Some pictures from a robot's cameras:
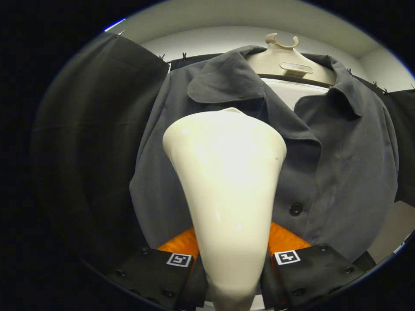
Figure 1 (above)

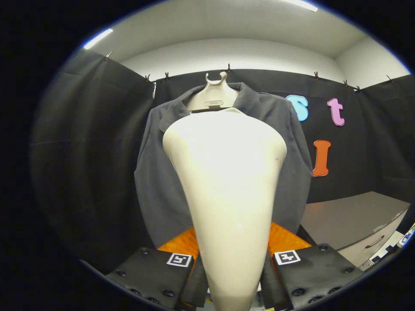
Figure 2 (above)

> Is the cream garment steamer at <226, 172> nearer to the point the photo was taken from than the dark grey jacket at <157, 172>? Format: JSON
{"answer": true}
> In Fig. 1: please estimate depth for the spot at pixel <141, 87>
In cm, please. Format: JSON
{"answer_cm": 73.5}
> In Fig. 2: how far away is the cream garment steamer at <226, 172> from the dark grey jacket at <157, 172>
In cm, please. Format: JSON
{"answer_cm": 28.5}
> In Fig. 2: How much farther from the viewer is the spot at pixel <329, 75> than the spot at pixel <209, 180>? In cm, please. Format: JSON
{"answer_cm": 67.9}
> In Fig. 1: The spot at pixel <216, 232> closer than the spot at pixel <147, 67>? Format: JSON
{"answer": true}
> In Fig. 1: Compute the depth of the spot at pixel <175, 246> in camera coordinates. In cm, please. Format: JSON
{"answer_cm": 8.3}
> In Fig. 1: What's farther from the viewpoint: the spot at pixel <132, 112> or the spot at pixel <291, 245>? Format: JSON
{"answer": "spot at pixel <132, 112>"}
